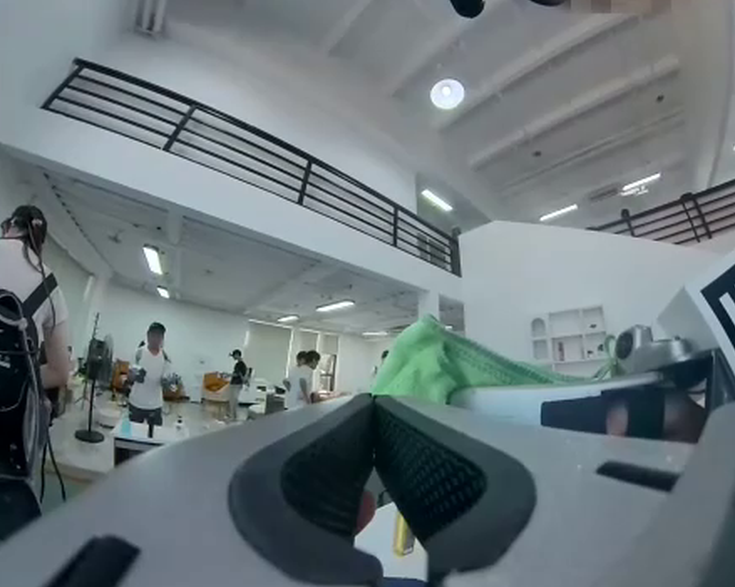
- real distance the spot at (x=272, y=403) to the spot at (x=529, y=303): 475 cm
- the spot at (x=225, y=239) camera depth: 279 cm
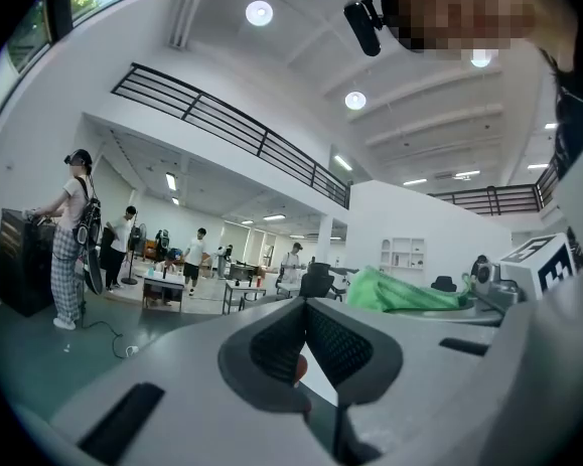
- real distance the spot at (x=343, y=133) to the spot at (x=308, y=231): 400 cm
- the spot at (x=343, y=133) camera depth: 427 cm
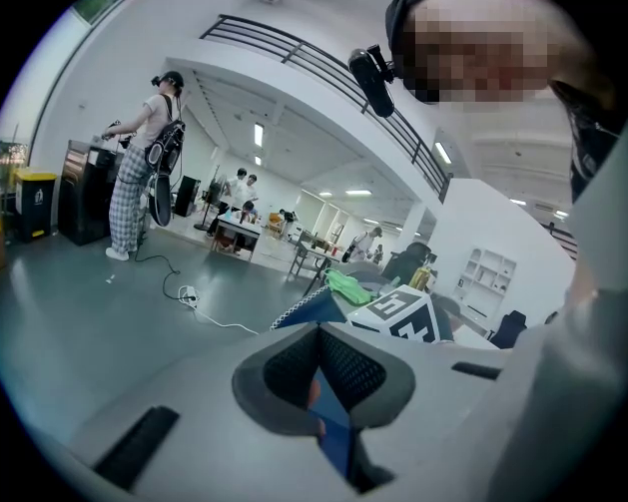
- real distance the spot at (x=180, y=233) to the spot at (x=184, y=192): 164 cm
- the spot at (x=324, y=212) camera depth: 567 cm
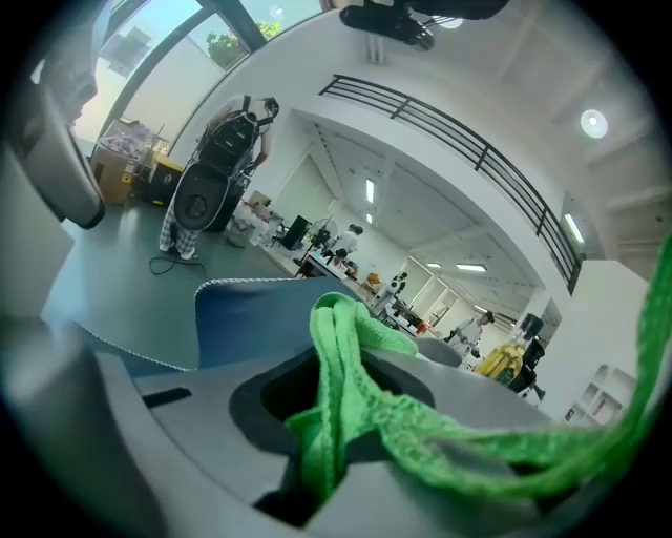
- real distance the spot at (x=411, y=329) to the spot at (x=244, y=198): 368 cm
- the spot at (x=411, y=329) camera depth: 192 cm
